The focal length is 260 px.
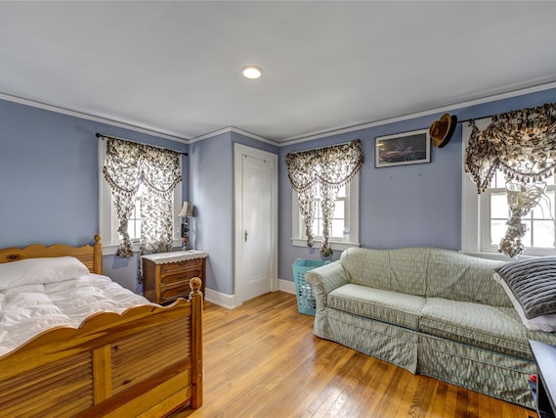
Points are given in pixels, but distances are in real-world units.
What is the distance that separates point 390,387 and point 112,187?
3.54 metres

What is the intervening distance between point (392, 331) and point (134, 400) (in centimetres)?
195

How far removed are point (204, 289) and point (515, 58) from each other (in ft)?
13.6

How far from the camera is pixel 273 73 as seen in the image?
2133mm

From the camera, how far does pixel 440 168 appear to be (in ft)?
9.23

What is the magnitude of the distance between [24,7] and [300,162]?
3.02 m

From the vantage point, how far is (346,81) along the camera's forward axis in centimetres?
228

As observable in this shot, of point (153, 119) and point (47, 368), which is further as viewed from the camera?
point (153, 119)

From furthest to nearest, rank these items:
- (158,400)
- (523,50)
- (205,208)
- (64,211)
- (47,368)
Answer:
(205,208), (64,211), (523,50), (158,400), (47,368)

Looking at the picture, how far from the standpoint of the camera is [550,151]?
2.25 m

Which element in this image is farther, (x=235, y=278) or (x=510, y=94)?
(x=235, y=278)

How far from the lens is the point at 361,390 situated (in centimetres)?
190

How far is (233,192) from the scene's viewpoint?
3.48 meters

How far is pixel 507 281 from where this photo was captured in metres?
2.06

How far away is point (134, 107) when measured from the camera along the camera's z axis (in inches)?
112

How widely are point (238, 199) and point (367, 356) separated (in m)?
2.34

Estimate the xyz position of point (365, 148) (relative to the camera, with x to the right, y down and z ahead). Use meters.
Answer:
(1.15, -0.79, 3.34)

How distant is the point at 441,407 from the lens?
172 centimetres

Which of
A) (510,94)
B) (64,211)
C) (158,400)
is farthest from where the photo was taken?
(64,211)

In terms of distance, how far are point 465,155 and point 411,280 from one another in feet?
4.61

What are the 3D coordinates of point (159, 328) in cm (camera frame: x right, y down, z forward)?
(-70, 71, 152)

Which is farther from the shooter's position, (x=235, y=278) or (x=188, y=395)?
(x=235, y=278)

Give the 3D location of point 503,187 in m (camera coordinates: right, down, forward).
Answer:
(2.23, -0.21, 2.53)
